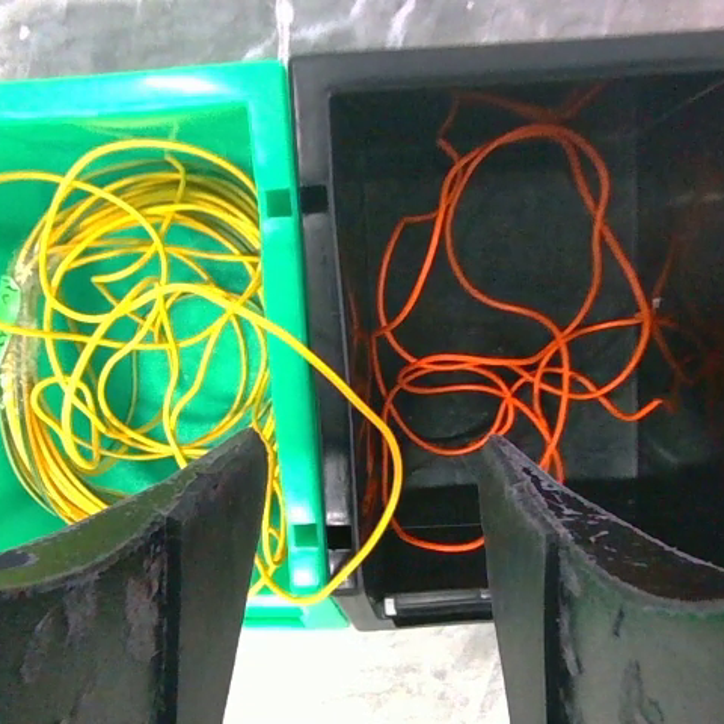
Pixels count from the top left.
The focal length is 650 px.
1. Test item: indicate whether the black plastic bin located at (x=681, y=119) is located left or right of the gripper.
It's right for the black plastic bin located at (x=681, y=119).
2. Tell me how much farther the gripper must advance to line up with the black plastic bin located at (x=681, y=119).
0.095 m forward.
